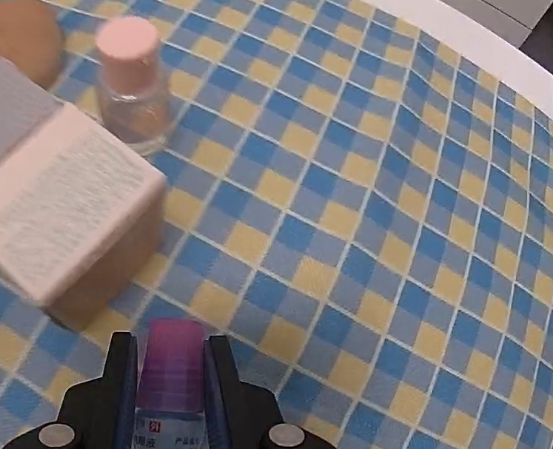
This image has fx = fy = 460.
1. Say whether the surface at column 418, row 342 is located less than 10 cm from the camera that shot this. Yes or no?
No.
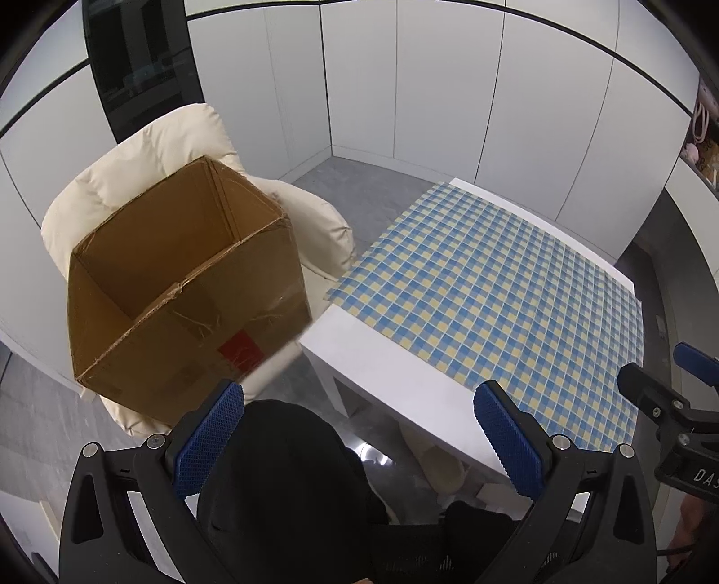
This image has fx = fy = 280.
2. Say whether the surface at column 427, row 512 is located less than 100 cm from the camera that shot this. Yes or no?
Yes.
